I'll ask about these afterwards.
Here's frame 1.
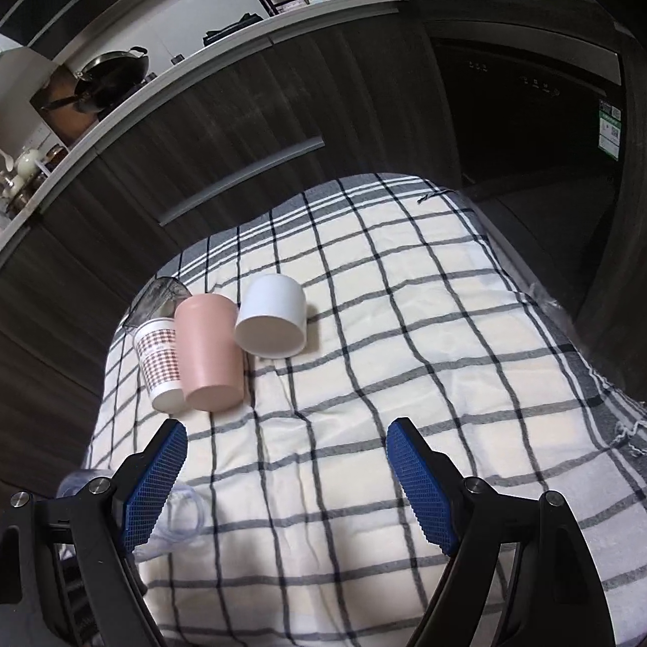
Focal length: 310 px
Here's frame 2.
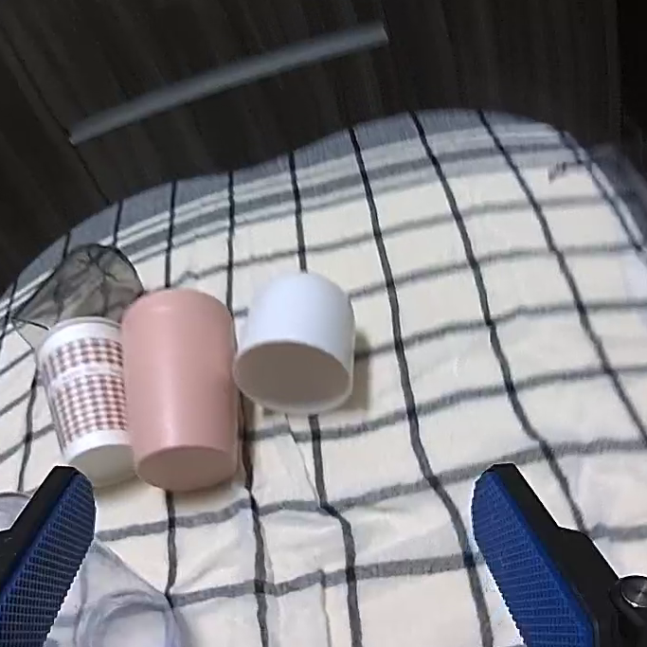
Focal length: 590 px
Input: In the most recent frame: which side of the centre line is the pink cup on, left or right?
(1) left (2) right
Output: 1
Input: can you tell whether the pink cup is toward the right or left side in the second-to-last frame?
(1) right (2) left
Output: 2
